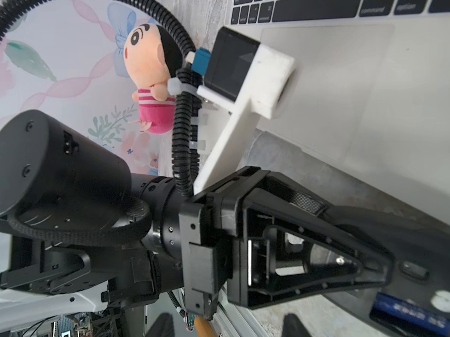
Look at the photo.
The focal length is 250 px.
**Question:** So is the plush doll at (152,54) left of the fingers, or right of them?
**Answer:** Left.

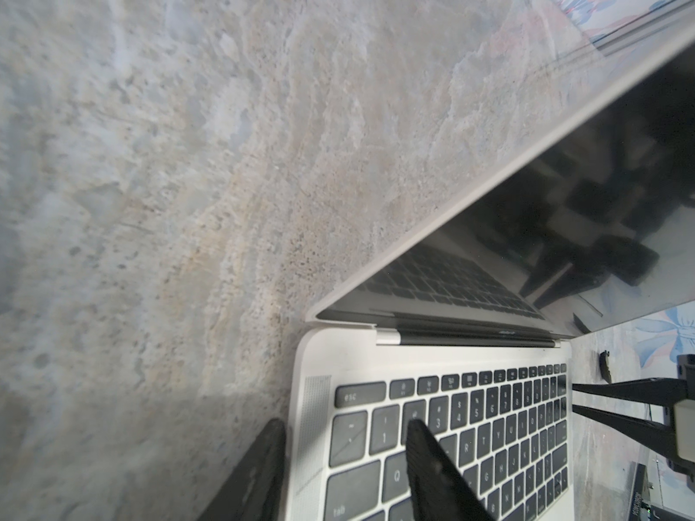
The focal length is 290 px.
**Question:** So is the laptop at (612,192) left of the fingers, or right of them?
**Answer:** Right.

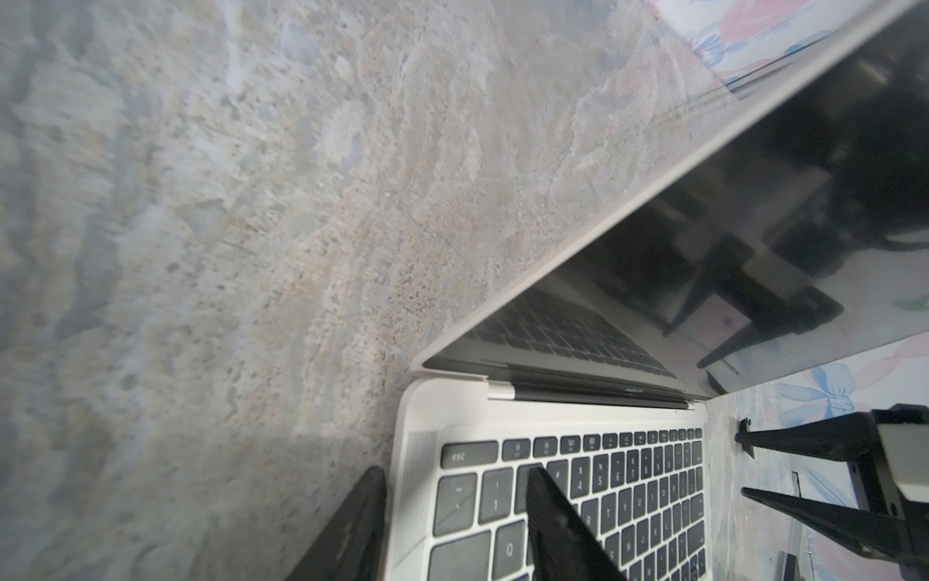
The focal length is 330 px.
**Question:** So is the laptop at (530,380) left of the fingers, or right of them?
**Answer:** Right.

